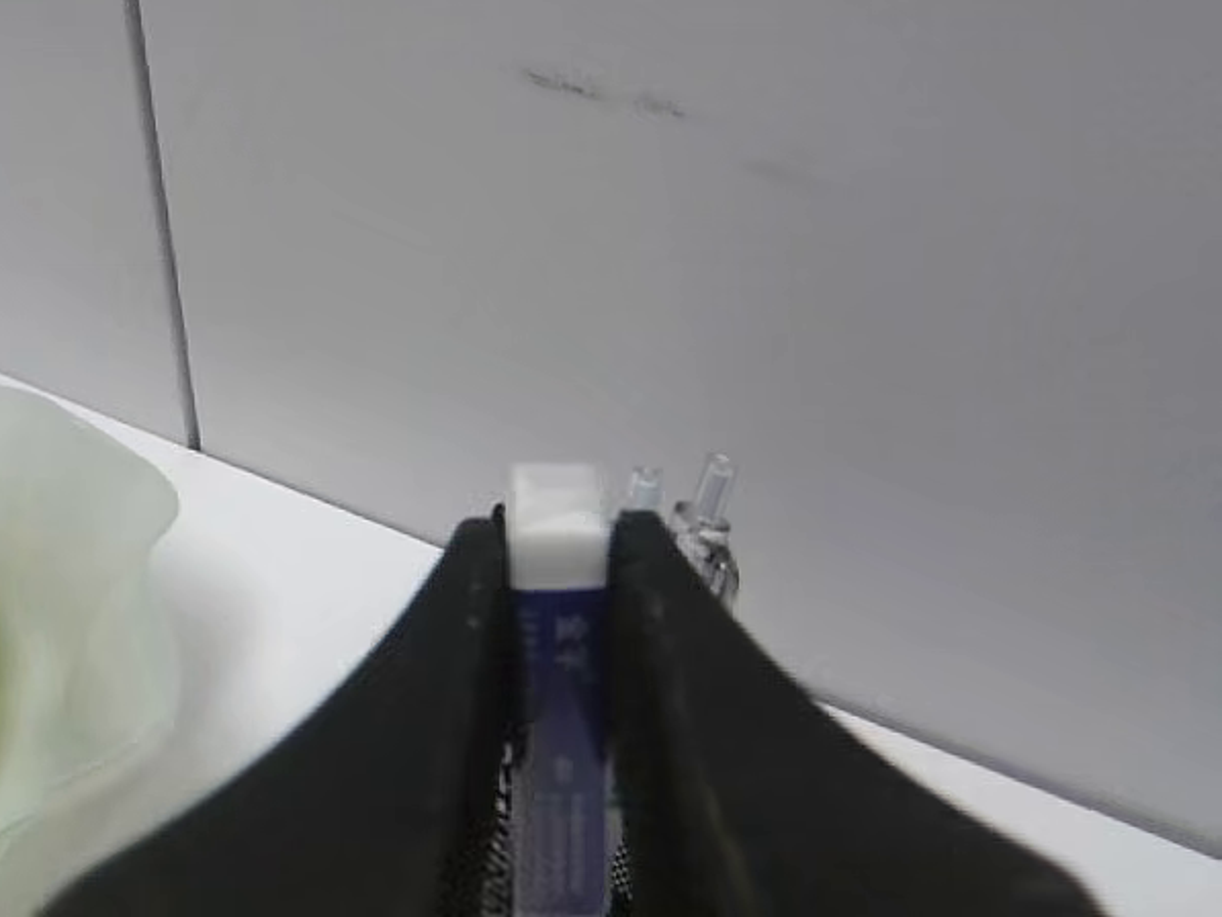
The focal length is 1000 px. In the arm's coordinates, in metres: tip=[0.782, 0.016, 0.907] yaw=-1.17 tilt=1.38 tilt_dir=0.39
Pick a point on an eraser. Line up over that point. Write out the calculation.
Eraser: at (561, 639)
Going straight down, the gripper lands at: (562, 599)
Gap right in the picture ~ -0.001 m
Gap up in the picture ~ -0.009 m
Picture right, in the arm's axes = (cos(yaw), sin(yaw)) = (cos(-1.17), sin(-1.17)) = (0.390, -0.921)
Picture up, in the arm's axes = (-sin(yaw), cos(yaw)) = (0.921, 0.390)
Move = gap right * picture right + gap up * picture up = -0.001 * (0.390, -0.921) + (-0.009) * (0.921, 0.390) = (-0.009, -0.003) m
Goal = tip + move = (0.782, 0.016) + (-0.009, -0.003) = (0.773, 0.013) m
Distance to move = sqrt((-0.009)**2 + (-0.003)**2) = 0.009 m
Lined up before the move (within 0.02 m)? 0.009 < 0.02, so yes
